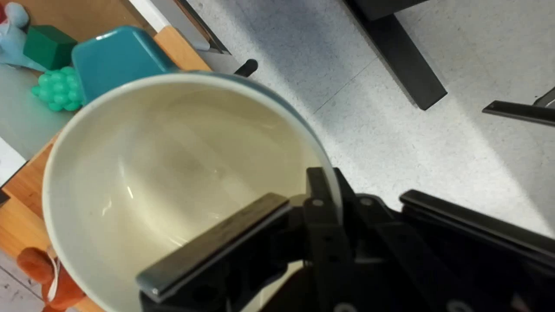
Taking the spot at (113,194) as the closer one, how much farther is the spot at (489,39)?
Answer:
62.9 cm
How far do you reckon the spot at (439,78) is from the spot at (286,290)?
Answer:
89.9 cm
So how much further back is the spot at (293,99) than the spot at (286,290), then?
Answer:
75.7 cm
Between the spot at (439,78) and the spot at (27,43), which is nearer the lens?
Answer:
the spot at (27,43)
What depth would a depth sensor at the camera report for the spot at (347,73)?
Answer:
83.1 cm
